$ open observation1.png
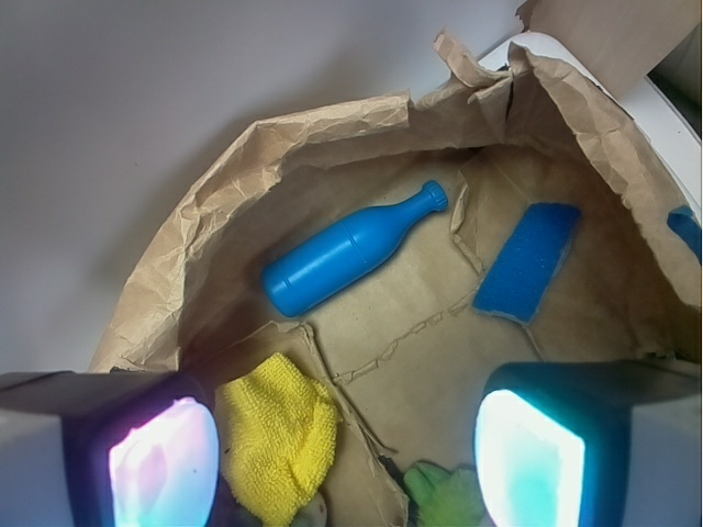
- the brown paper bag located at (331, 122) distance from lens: 13.1 cm.
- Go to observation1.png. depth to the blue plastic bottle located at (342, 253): 19.4 cm.
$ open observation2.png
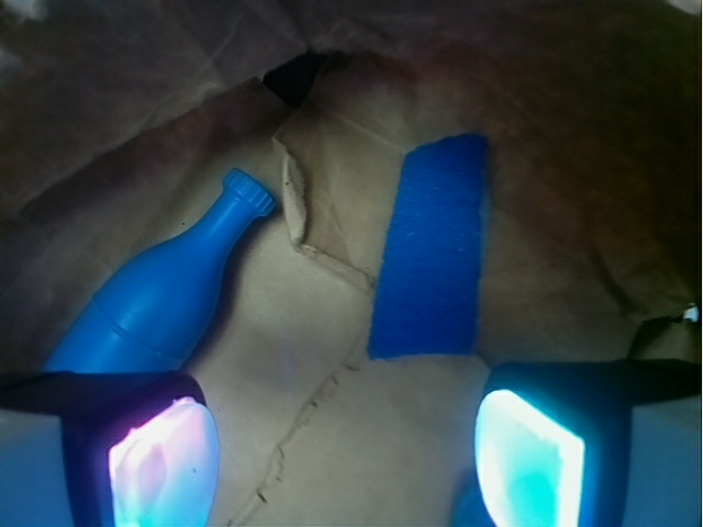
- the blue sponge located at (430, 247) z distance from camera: 10.3 cm.
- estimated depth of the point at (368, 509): 11.8 cm.
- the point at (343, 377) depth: 12.3 cm.
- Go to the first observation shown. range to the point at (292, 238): 21.0 cm.
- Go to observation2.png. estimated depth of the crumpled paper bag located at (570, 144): 11.3 cm.
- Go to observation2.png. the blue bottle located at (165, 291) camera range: 10.4 cm.
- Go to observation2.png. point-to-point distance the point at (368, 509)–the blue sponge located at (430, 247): 9.0 cm.
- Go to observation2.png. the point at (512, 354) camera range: 12.3 cm.
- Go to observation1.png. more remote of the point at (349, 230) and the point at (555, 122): The point at (349, 230).
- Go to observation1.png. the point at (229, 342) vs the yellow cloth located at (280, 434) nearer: The yellow cloth located at (280, 434).
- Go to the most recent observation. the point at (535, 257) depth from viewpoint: 12.8 cm.
